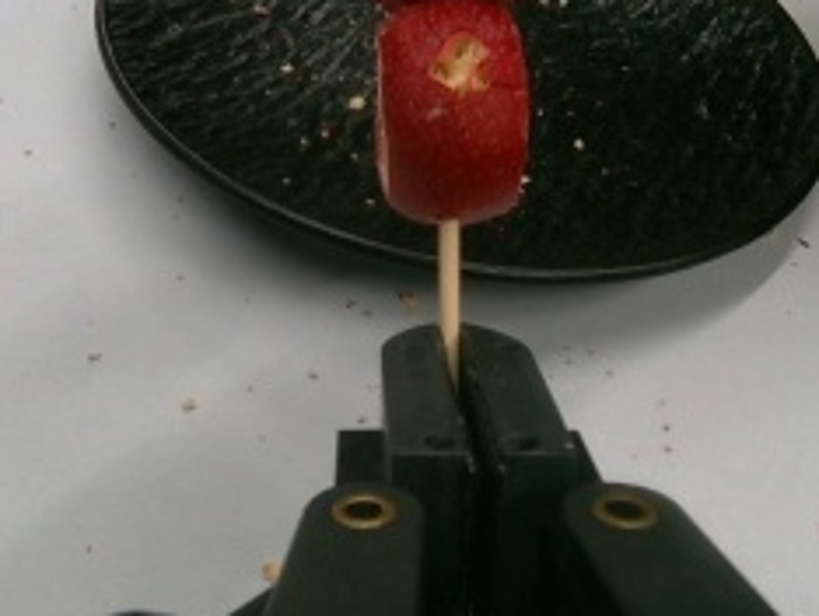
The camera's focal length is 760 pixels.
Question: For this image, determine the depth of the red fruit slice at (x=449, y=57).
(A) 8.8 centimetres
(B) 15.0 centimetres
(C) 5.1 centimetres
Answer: A

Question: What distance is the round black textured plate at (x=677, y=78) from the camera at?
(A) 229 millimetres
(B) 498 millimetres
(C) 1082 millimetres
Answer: A

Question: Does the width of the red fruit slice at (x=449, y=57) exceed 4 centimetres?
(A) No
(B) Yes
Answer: A

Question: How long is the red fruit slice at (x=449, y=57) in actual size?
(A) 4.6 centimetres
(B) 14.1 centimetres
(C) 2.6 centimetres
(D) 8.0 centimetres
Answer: C

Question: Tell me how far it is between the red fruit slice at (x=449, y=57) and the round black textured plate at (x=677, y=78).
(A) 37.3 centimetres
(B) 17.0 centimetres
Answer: B

